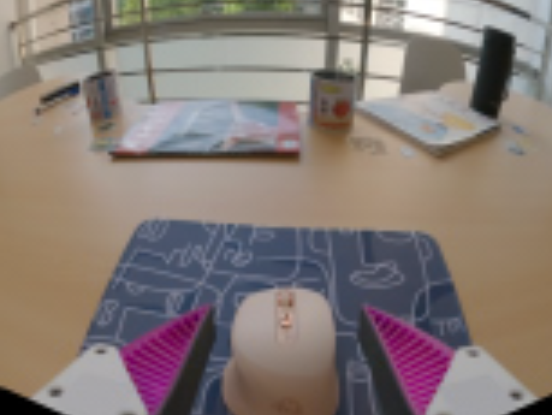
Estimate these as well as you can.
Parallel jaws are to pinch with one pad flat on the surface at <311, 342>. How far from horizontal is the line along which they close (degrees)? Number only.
83
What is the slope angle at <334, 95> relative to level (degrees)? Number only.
84
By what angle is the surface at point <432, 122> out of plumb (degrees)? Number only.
90
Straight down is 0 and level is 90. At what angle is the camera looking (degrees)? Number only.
50
